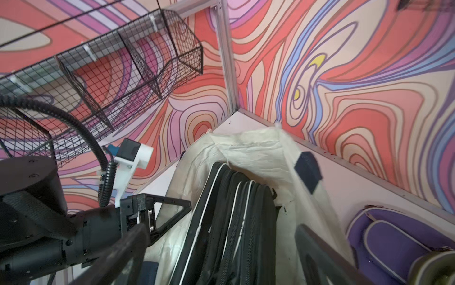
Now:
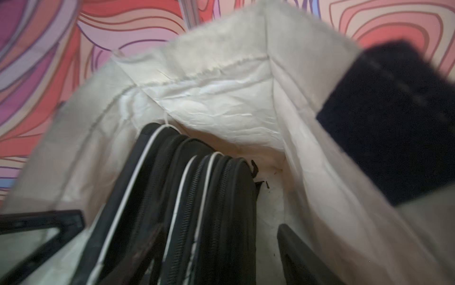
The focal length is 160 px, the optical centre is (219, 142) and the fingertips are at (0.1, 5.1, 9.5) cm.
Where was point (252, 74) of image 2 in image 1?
[273, 145]
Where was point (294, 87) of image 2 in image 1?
[287, 156]
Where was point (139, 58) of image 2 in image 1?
[222, 135]
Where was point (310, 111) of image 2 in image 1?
[293, 165]
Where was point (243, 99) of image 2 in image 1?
[268, 154]
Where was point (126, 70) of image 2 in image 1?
[212, 138]
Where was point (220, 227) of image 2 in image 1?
[256, 215]
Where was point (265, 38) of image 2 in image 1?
[278, 136]
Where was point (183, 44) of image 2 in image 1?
[244, 134]
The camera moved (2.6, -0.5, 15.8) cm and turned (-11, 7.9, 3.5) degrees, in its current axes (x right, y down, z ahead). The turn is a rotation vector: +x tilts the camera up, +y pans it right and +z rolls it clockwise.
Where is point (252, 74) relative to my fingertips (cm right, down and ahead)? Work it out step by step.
In image 1: (273, 145)
Lens distortion: small, but non-square pixels can throw off triangulation
Depth by eye: about 12.0 cm
Right of the camera: about 2.5 cm
Down from the camera: about -4.8 cm
Offset = (right, down, depth) - fingertips = (2.5, -4.8, 12.0) - (0.1, 5.1, 9.5) = (2.4, -9.9, 2.5) cm
Would the fingertips close on that exact spot? no
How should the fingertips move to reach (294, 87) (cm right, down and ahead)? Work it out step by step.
In image 1: (287, 156)
Lens distortion: small, but non-square pixels can throw off triangulation
Depth by eye: about 9.3 cm
Right of the camera: about 4.4 cm
Down from the camera: about -3.0 cm
Offset = (right, down, depth) - fingertips = (4.4, -3.0, 9.3) - (0.1, 5.1, 9.5) = (4.3, -8.1, -0.2) cm
Would the fingertips close on that exact spot? no
